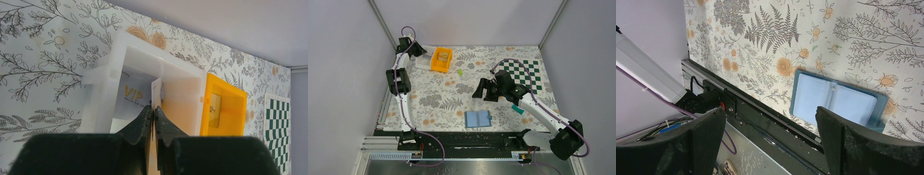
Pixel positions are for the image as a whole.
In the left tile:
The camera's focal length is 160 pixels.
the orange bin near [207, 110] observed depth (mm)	185
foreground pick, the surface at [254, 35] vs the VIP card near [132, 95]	VIP card near [132, 95]
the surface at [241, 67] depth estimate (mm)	422
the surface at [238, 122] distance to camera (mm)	251
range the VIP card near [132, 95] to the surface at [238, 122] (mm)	180
